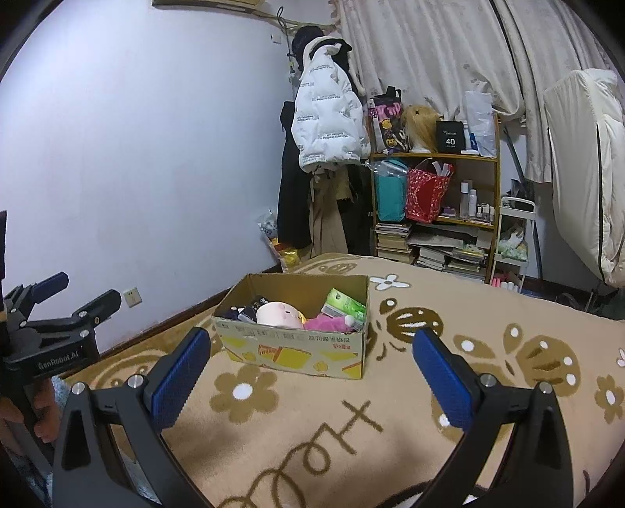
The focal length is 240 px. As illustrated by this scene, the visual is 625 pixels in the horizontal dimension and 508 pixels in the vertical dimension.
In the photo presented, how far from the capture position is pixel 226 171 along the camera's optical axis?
4.098 feet

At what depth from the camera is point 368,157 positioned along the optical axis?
3.815 ft

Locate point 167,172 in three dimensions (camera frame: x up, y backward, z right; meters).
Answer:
(0.443, -1.011, -0.737)

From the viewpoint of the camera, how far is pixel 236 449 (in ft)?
0.794

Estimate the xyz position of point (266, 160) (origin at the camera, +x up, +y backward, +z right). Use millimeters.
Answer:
(622, -1415, -286)

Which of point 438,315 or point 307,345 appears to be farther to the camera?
point 438,315

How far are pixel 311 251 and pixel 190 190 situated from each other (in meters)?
0.781

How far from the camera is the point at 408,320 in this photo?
0.454 metres

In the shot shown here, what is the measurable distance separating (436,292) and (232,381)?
19.29 inches

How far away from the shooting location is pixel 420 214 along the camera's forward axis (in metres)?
1.097

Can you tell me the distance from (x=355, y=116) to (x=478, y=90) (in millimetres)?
681

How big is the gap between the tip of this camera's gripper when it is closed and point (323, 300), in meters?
0.341

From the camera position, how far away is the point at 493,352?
1.057 ft

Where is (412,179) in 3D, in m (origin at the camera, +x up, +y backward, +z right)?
(0.386, -1.056, 0.487)

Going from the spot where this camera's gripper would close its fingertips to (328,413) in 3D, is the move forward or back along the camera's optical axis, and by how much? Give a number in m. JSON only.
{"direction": "forward", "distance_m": 0.169}

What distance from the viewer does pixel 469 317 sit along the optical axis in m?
0.423

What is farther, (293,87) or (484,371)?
(293,87)

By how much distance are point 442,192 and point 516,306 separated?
744mm

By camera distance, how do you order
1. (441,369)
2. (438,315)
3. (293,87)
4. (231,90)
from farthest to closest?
(293,87), (231,90), (438,315), (441,369)

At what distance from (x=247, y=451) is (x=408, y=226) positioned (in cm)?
123.8

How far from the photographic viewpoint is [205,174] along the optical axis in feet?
3.819

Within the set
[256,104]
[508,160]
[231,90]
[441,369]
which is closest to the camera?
[441,369]

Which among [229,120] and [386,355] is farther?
[229,120]

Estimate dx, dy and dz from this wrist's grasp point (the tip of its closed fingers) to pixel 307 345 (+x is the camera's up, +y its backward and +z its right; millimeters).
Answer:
(-88, -203, -8)

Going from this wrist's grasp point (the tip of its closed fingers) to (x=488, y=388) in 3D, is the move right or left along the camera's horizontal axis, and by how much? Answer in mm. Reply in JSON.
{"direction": "right", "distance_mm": 59}

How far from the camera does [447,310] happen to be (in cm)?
46.1

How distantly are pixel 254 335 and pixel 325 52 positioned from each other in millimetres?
1390
